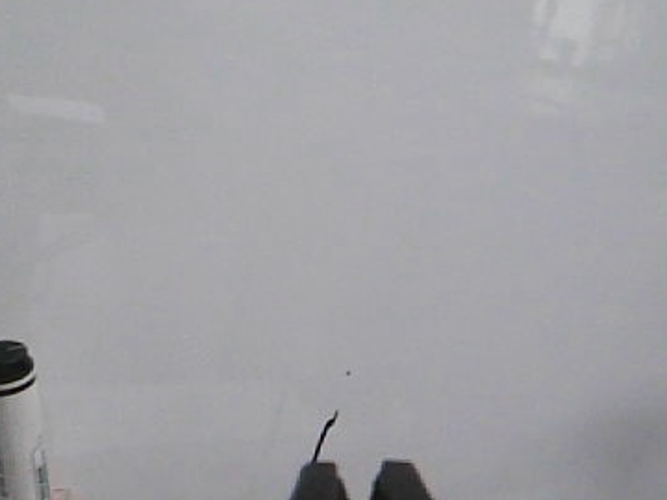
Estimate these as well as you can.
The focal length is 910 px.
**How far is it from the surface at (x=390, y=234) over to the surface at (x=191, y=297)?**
80 mm.

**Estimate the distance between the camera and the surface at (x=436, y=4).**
306 mm.

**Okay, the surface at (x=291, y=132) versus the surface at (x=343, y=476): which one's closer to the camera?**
The surface at (x=343, y=476).

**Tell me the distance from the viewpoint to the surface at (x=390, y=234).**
331 mm.

